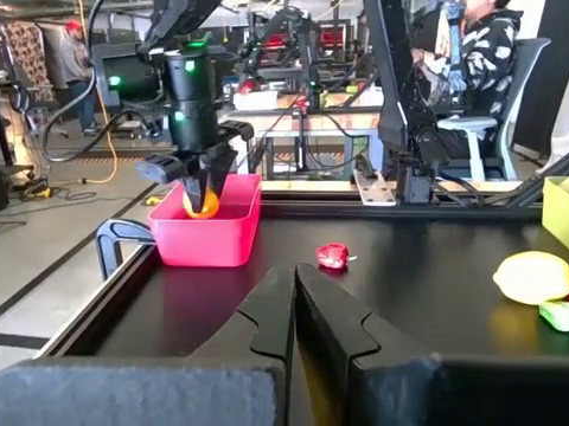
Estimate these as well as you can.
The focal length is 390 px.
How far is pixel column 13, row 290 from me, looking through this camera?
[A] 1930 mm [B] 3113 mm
A
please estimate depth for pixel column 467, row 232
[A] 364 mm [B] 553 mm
B
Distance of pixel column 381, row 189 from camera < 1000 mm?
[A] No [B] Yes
B
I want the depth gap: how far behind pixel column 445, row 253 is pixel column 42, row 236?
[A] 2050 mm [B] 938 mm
A
